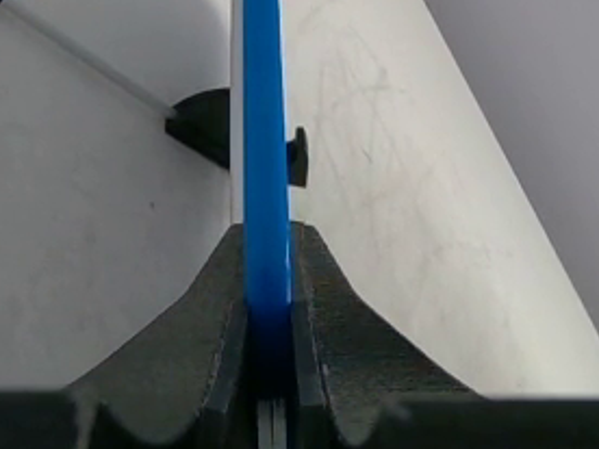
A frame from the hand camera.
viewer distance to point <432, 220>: 57.9 centimetres
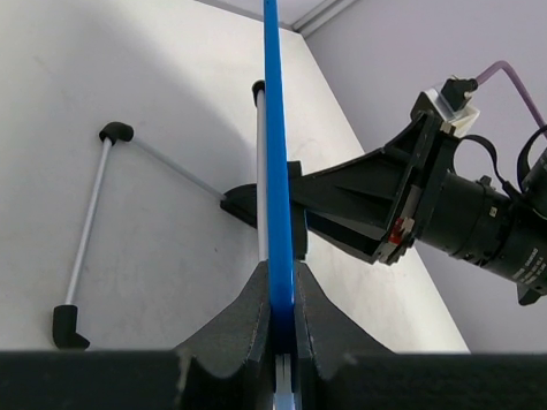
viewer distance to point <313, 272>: 44.5 centimetres
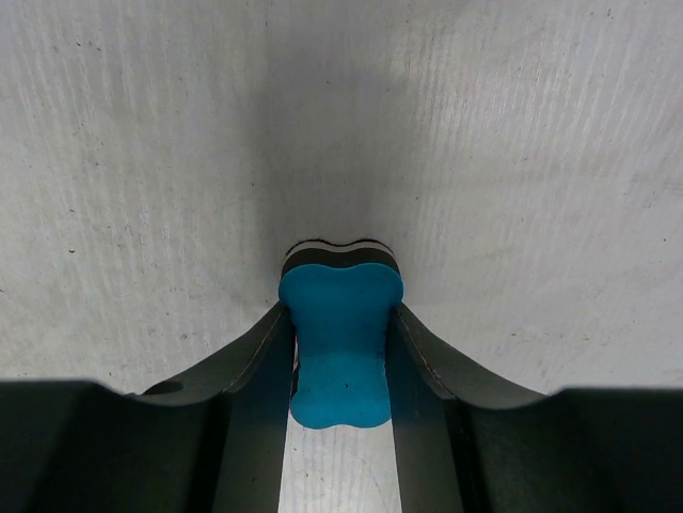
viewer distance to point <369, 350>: 14.3 centimetres
